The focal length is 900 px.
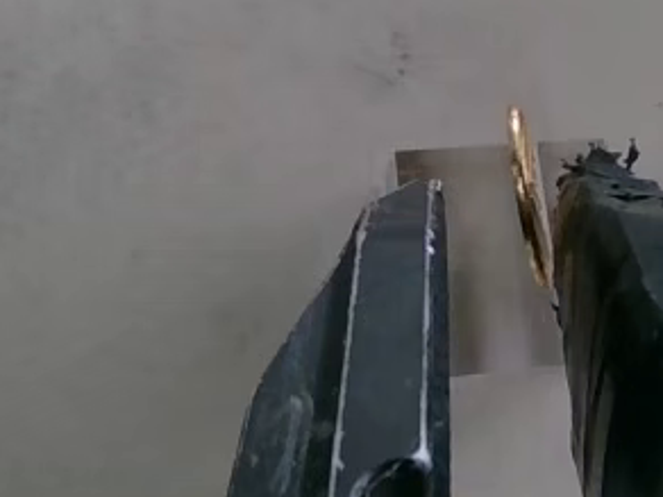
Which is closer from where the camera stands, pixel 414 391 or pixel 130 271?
pixel 414 391

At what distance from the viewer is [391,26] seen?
13.2 cm

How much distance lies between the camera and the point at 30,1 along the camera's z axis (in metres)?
0.13

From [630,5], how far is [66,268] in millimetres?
95

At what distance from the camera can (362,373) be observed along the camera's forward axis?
0.221 ft

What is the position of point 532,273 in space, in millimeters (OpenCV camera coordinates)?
(24, 3, 106)

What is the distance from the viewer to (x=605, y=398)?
0.07m

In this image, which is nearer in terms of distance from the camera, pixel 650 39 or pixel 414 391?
pixel 414 391

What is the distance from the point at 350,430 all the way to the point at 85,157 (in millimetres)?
74

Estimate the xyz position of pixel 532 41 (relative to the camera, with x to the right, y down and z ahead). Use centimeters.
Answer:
(3.1, -3.2, 13.4)

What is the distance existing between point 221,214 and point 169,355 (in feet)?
0.07

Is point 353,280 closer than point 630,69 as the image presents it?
Yes

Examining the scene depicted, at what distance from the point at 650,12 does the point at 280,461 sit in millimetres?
106

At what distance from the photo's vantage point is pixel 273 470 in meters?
0.06

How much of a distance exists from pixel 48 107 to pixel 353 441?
81 mm

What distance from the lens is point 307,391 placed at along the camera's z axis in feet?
0.22

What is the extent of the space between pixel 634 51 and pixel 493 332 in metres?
0.06

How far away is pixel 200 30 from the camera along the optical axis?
0.424 feet

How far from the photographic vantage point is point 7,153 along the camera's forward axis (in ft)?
0.41

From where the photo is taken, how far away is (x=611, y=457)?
7.1 cm

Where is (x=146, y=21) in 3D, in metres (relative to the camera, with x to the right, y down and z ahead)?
(-0.027, -0.033, 0.129)
